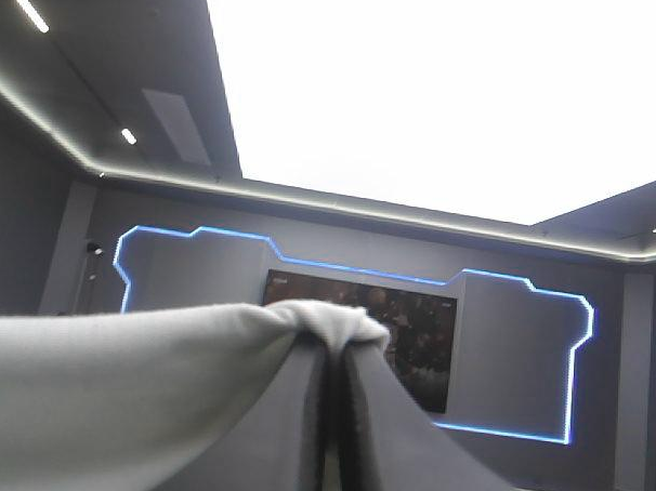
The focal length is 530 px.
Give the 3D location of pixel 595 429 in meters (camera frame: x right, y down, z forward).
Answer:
(1.182, 0.813, 2.420)

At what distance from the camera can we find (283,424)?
80mm

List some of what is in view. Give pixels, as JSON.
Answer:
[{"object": "T-shirt", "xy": [123, 369]}]

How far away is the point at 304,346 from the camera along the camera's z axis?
107 mm

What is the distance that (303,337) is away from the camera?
0.367 ft

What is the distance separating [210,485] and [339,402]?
4.3 cm

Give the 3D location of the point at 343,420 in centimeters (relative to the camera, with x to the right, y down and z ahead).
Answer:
(0.3, 3.2, 9.9)

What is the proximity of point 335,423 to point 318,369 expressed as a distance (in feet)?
0.05

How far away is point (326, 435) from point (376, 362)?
18mm

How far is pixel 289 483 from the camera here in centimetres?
6.5

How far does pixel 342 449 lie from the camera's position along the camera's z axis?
0.334 ft

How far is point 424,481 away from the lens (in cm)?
6.6

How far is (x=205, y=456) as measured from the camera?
71mm

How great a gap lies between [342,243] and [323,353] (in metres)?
2.25

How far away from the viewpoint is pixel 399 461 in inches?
2.80
